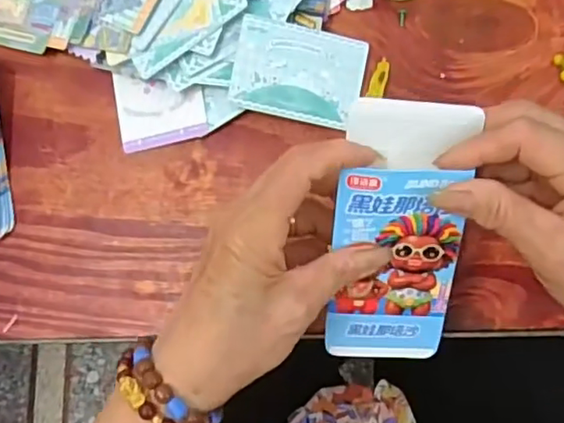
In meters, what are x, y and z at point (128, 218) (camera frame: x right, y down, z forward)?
(-0.107, 0.005, 0.420)

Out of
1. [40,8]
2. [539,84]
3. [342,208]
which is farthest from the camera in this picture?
[40,8]

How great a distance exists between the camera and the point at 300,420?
1.397 ft

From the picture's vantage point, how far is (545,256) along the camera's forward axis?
0.26 meters

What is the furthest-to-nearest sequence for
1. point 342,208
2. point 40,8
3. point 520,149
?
point 40,8 → point 342,208 → point 520,149

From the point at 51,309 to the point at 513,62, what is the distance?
35.7 centimetres

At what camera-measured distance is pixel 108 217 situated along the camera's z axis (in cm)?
42.2

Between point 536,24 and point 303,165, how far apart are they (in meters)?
0.24

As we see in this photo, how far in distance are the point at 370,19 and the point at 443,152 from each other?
0.534ft

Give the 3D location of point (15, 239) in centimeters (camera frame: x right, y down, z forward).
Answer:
(-18.7, 2.0, 42.6)

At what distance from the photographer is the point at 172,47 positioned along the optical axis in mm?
406

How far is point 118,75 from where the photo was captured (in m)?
0.43

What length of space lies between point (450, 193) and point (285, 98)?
0.520ft

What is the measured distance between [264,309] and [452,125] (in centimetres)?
12.5

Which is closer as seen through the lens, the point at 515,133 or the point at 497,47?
the point at 515,133

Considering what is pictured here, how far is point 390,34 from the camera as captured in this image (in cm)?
41.3

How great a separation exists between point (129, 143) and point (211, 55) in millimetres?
85

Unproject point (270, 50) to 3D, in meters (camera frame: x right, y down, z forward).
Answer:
(-0.008, -0.106, 0.397)

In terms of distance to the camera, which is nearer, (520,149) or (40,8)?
(520,149)

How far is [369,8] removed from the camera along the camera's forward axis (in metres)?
0.42

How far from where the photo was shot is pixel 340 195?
29.4cm

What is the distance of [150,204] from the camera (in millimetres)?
418

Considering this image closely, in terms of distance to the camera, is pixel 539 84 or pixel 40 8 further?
pixel 40 8
